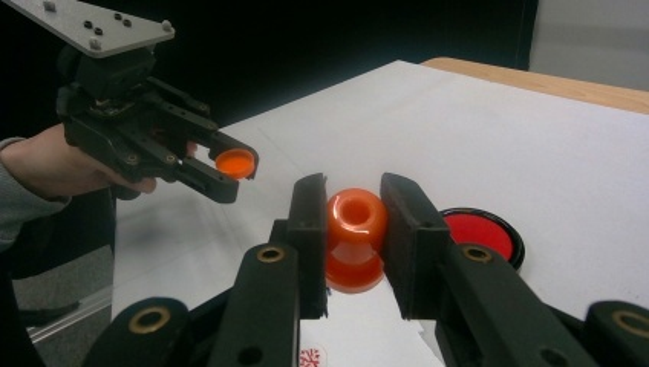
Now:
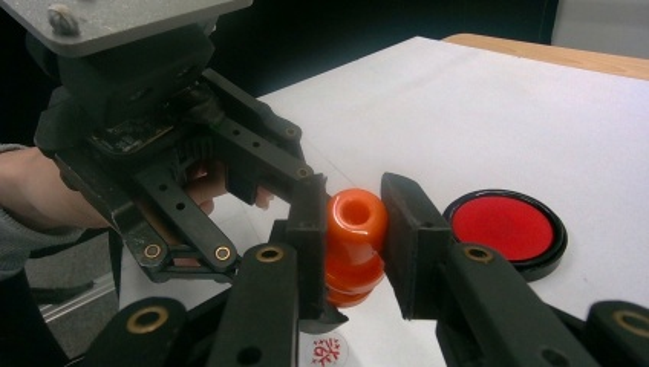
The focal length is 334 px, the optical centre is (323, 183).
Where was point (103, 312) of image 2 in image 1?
[88, 334]
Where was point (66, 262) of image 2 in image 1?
[50, 282]
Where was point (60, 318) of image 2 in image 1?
[44, 341]
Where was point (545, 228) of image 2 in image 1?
[505, 242]
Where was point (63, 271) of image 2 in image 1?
[47, 292]
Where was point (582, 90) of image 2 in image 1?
[545, 114]
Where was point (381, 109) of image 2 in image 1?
[363, 131]
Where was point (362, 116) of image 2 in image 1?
[344, 138]
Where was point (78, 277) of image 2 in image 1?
[63, 298]
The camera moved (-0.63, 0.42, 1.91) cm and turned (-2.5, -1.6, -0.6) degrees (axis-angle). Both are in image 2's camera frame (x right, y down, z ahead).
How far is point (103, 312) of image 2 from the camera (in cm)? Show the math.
In image 1: (88, 334)
Lens distortion: small
Corrected for the turn = (88, 334) rotated by (2.5, 1.6, 0.6) degrees = (104, 312)
Disparity in x = 104 - 103 = 1 px, too small to triangulate
Depth by eye: about 108.3 cm
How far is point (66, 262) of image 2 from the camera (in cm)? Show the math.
In image 1: (50, 282)
Lens distortion: small
Corrected for the turn = (50, 282) rotated by (2.5, 1.6, 0.6) degrees = (67, 262)
Disparity in x = 67 - 66 = 1 px, too small to triangulate
Depth by eye: about 132.7 cm
